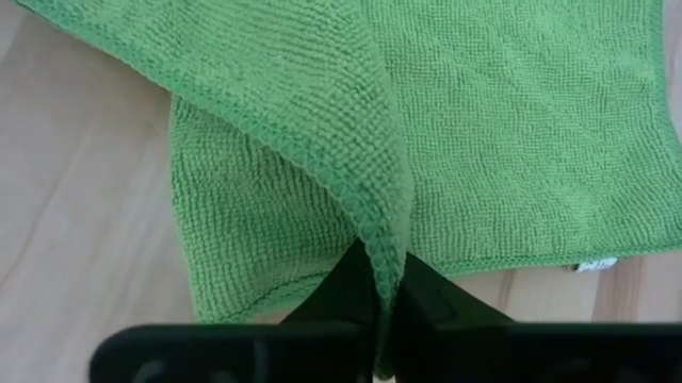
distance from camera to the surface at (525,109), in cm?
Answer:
The surface at (525,109) appears at a camera distance of 14.6cm.
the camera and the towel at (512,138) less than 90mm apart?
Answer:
No
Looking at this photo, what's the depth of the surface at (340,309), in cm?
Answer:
The distance between the lens and the surface at (340,309) is 6.2cm.
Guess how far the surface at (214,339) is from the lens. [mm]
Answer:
The surface at (214,339) appears at a camera distance of 35mm.
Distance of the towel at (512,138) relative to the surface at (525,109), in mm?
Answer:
The actual distance between the surface at (525,109) and the towel at (512,138) is close to 16mm.
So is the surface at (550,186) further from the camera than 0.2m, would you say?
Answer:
No
